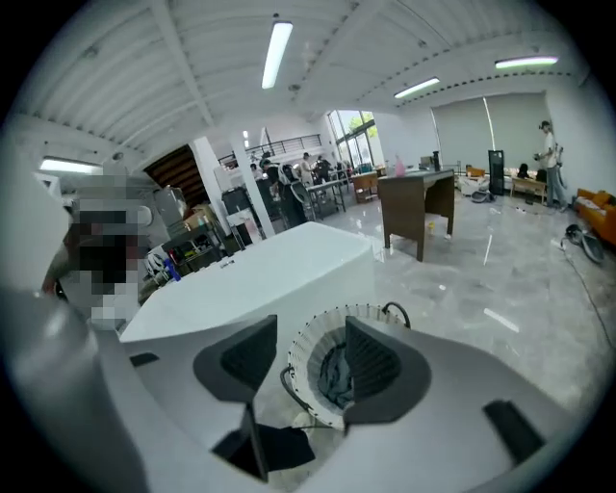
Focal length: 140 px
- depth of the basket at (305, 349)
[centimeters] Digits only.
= 50
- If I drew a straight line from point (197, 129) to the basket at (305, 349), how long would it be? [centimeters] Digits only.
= 383
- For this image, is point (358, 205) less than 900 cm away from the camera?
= yes
